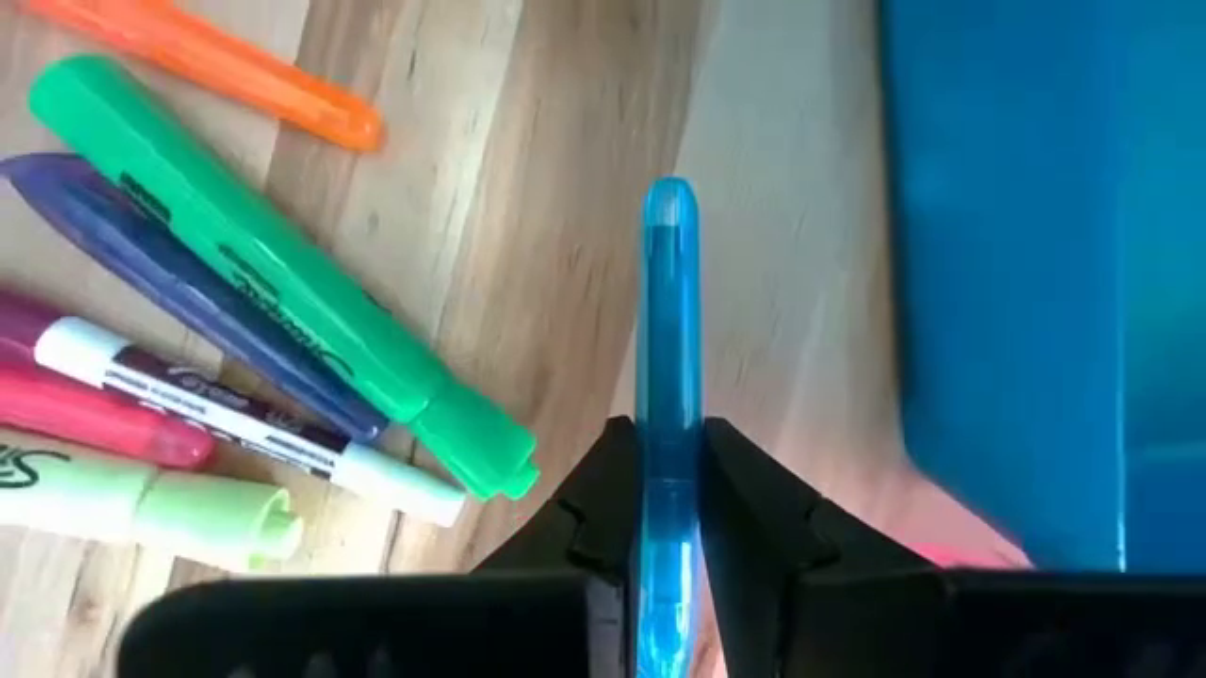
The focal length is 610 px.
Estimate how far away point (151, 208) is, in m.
0.116
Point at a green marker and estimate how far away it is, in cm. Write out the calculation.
Position in the image: (89, 100)
Opposite edges: (52, 68), (531, 485)
Size in pixels = √((531 - 52)² + (485 - 68)²) = 635 px
Actual size ≈ 12.1 cm
Distance = focal length × actual size / size in pixels = 610 × 12.1 / 635 = 11.6 cm
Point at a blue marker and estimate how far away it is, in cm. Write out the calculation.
Position in the image: (668, 341)
Opposite edges: (637, 427), (700, 427)
Size in pixels = 700 - 637 = 63 px
Actual size ≈ 1.0 cm
Distance = focal length × actual size / size in pixels = 610 × 1.0 / 63 = 9.7 cm
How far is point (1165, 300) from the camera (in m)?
0.170
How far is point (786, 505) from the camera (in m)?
0.072
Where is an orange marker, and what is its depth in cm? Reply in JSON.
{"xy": [144, 27], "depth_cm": 12.0}
